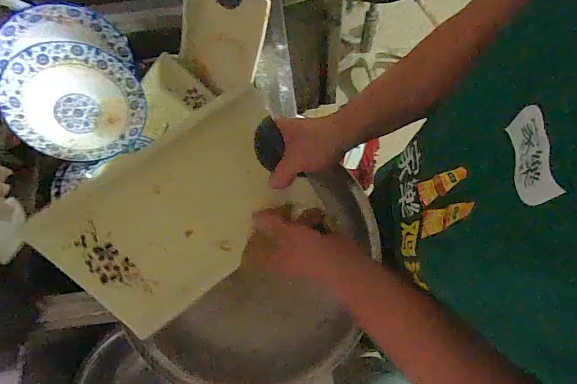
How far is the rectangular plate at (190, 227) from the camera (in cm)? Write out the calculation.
Opposite edges: (36, 250), (263, 97)
Real span ~ 31.7 cm
Apparent span = sqrt((263 - 36)**2 + (250 - 97)**2) = 274 px
Focal length ~ 370 px
Depth = focal length * real span / apparent span = 370 * 31.7 / 274 = 42.8 cm
